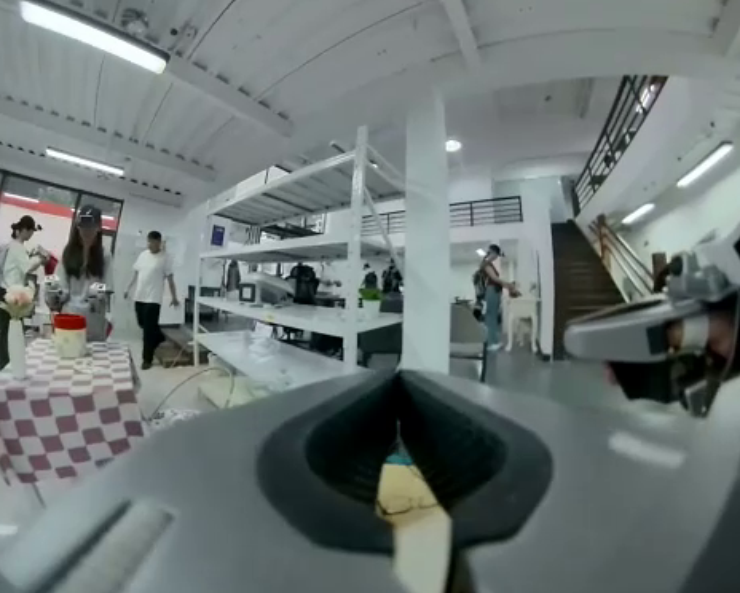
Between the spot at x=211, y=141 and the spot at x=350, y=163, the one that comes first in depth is the spot at x=350, y=163.
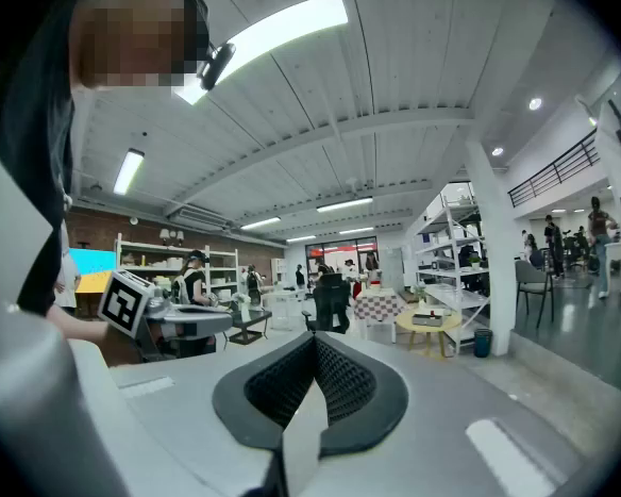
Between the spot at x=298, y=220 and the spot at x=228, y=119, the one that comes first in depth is the spot at x=228, y=119.
